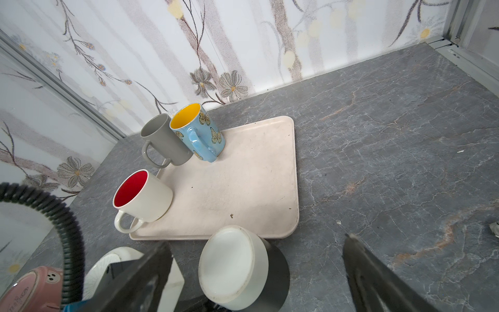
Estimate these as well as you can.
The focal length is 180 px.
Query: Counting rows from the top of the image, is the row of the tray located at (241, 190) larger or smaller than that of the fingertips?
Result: smaller
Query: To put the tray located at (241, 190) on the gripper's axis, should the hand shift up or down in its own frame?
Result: down
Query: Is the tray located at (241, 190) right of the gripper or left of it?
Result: left
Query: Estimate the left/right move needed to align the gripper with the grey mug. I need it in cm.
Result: left by 22.9 cm
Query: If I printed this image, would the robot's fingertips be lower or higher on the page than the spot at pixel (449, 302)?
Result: higher
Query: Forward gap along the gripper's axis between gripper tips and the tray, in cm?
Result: around 22.4 cm
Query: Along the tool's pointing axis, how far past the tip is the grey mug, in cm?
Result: around 32.6 cm
